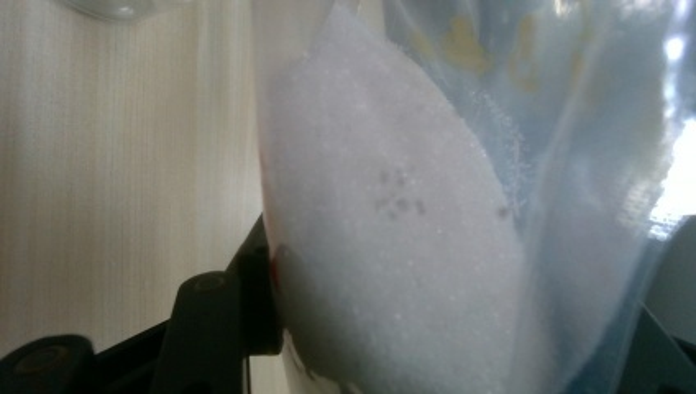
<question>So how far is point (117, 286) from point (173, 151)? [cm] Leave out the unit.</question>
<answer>7.1</answer>
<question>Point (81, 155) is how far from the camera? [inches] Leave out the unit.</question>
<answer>5.7</answer>
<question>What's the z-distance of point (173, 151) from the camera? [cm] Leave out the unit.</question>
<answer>18.7</answer>
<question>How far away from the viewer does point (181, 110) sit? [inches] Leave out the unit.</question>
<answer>7.6</answer>
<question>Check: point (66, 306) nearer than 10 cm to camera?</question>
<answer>nope</answer>
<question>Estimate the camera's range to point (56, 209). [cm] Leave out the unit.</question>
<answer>13.5</answer>
